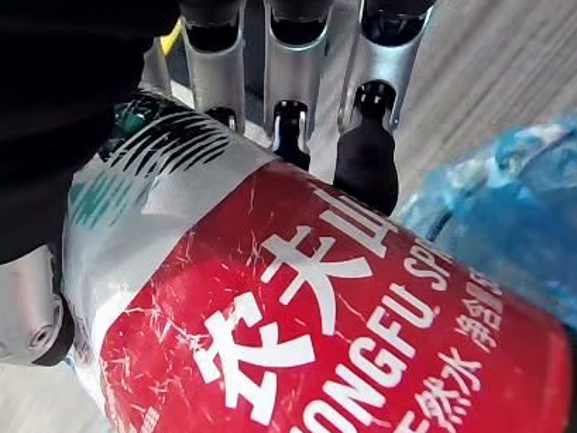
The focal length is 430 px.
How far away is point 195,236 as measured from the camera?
79mm

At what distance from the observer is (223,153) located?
9.0 cm

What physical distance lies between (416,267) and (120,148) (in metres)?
0.064

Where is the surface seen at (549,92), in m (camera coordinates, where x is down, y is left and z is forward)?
(-0.155, -0.320, 0.585)

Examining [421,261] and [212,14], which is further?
[212,14]

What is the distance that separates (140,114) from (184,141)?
0.014 meters

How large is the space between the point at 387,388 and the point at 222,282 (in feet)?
0.100

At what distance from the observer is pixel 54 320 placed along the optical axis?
0.082 metres

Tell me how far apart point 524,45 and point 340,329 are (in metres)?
0.704

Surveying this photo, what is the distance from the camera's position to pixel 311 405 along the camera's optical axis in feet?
0.222

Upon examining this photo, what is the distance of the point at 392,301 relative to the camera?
0.246 feet

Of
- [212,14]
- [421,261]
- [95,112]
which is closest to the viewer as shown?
[95,112]

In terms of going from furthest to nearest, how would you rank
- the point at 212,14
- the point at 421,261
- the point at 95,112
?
the point at 212,14 > the point at 421,261 > the point at 95,112

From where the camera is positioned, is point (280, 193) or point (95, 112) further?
point (280, 193)

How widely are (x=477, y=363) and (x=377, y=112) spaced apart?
94 millimetres

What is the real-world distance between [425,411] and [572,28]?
0.680 m

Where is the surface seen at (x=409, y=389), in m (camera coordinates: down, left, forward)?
(0.026, -0.018, 0.068)

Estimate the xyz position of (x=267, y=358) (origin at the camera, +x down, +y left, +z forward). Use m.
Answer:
(0.023, 0.004, 0.070)

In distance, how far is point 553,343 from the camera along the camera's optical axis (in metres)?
0.077

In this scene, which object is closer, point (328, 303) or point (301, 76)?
point (328, 303)

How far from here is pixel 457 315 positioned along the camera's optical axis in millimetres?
76

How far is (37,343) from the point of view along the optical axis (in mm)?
81

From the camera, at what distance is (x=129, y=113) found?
9.3cm
